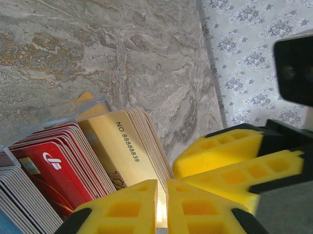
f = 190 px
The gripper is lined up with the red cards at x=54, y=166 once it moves 51 mm left and 11 mm up.
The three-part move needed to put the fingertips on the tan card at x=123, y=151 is 21 mm left, 11 mm up and 15 mm forward.
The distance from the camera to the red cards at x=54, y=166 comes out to 91 mm.
